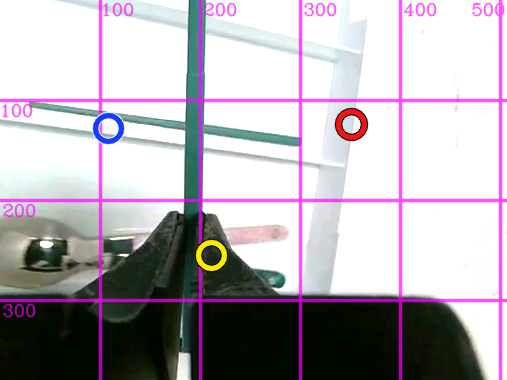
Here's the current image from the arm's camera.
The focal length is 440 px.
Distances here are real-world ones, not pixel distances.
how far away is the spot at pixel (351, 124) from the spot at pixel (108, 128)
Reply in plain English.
They're about 7.4 in apart.
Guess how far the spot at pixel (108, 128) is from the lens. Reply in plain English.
The camera is 10.8 in from the spot at pixel (108, 128).
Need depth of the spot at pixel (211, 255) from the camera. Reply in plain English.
Estimated at 4.0 in.
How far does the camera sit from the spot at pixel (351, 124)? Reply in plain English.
It's 14.0 in away.
